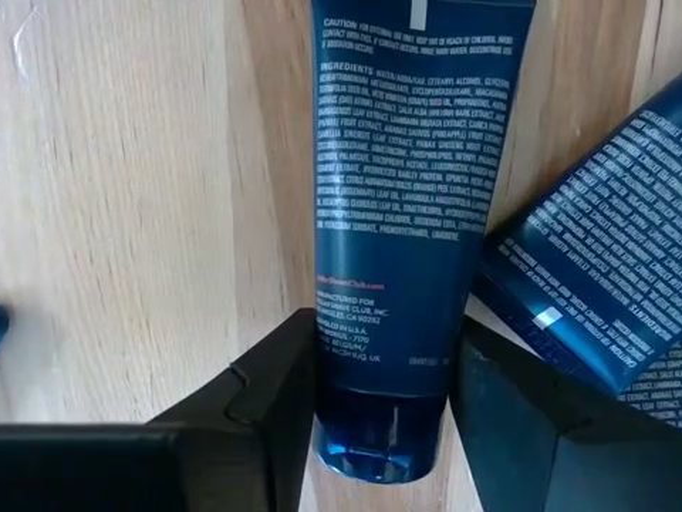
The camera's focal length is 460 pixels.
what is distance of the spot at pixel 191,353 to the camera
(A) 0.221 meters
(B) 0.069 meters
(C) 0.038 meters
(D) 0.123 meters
(D) 0.123 meters
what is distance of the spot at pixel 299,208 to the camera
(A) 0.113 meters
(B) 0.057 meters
(A) 0.113 meters
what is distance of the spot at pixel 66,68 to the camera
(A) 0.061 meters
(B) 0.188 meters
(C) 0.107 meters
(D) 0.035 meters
(C) 0.107 meters
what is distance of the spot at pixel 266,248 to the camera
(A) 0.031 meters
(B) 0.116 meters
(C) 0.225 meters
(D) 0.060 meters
(B) 0.116 meters
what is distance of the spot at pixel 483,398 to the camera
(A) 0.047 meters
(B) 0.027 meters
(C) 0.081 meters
(C) 0.081 meters
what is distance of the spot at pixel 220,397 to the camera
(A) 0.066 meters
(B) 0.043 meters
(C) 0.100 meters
(A) 0.066 meters
